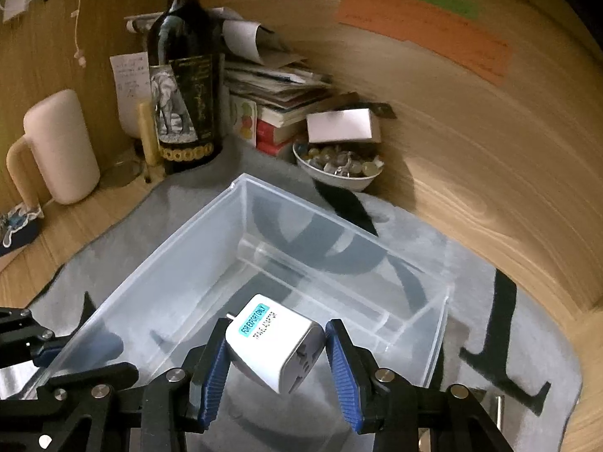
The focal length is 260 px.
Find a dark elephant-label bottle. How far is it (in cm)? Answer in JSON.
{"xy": [183, 91], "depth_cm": 18.5}
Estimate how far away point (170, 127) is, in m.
0.21
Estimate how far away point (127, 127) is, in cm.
31.6
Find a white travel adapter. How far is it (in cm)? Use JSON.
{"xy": [276, 346], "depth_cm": 9.1}
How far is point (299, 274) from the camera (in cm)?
21.1
